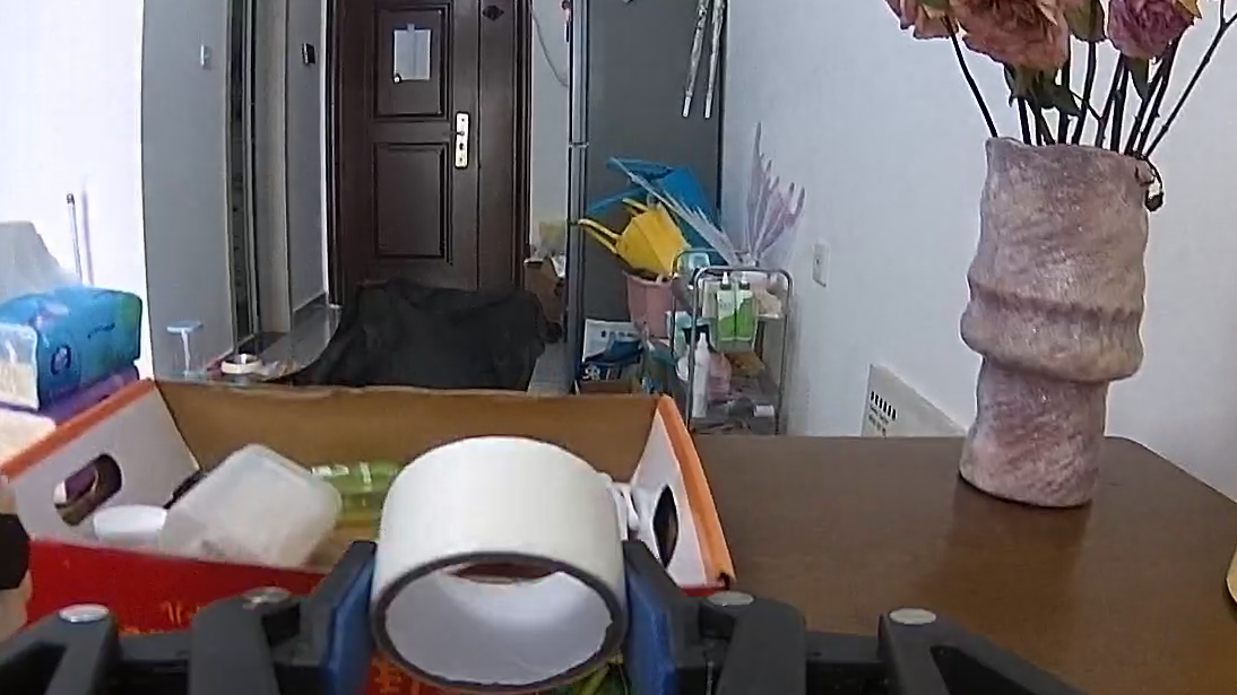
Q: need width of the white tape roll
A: about 3.6 centimeters
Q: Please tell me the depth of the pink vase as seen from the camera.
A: about 44.2 centimeters
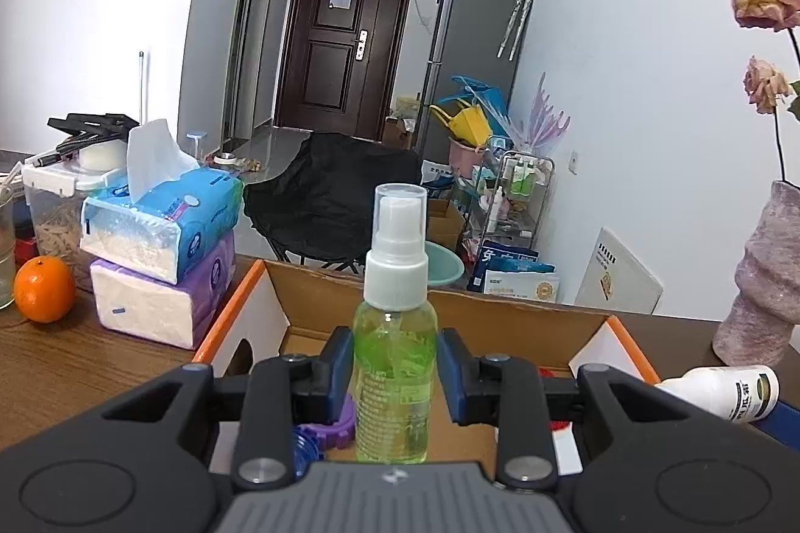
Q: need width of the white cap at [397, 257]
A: about 1.7 centimeters
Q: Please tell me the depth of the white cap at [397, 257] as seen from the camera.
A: about 14.4 centimeters
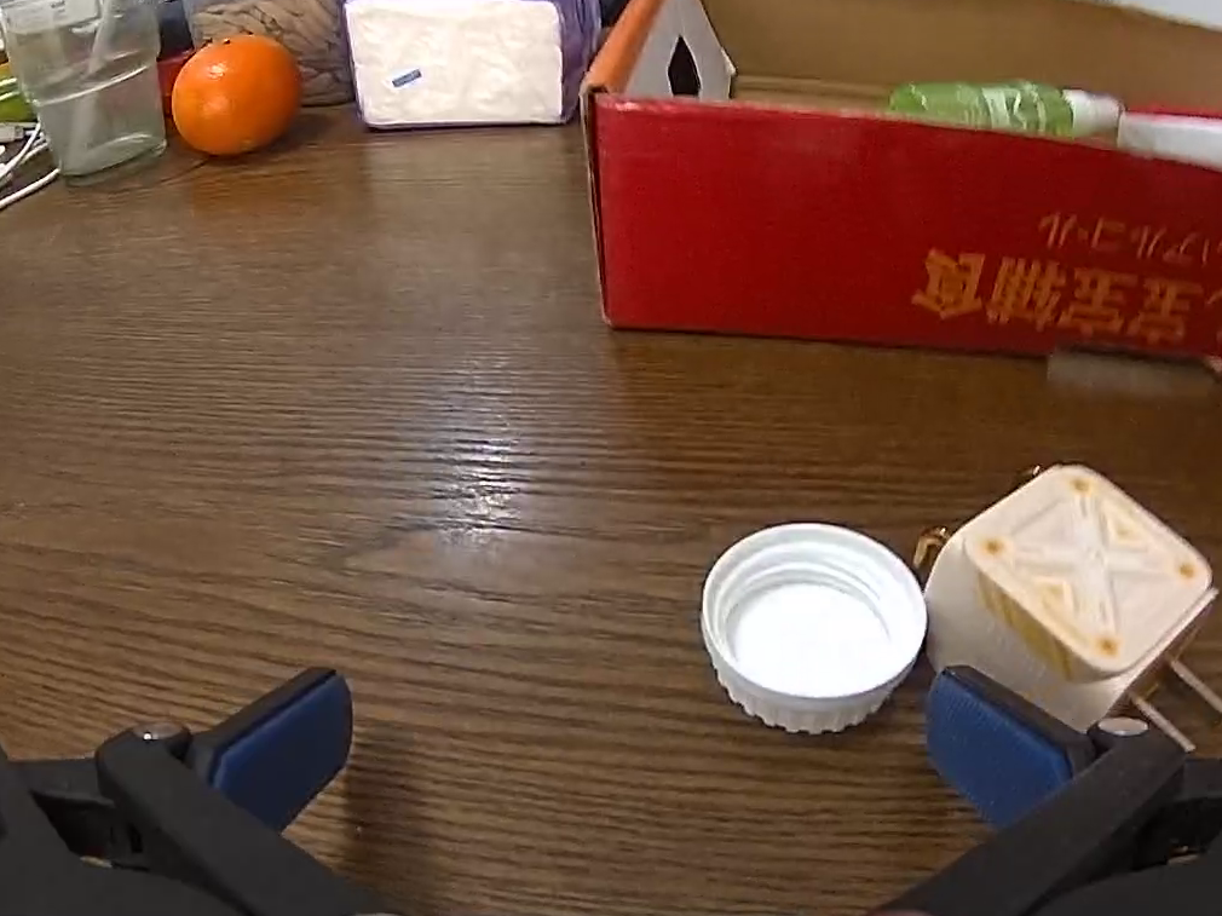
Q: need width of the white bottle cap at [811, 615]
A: about 4.1 centimeters
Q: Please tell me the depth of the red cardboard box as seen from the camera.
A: about 21.8 centimeters
